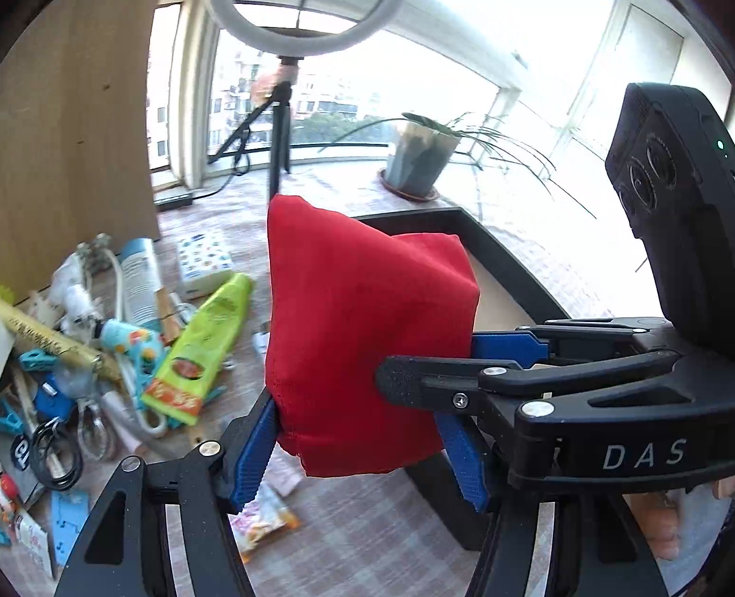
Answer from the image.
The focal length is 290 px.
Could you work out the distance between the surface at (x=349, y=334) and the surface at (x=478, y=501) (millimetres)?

69 mm

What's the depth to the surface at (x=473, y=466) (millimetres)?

69 mm

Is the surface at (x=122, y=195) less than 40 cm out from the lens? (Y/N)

Y

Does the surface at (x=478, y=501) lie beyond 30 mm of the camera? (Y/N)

Y

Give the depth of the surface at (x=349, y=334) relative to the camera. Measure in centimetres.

10.1 cm

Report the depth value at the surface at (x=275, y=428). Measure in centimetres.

9.8 cm

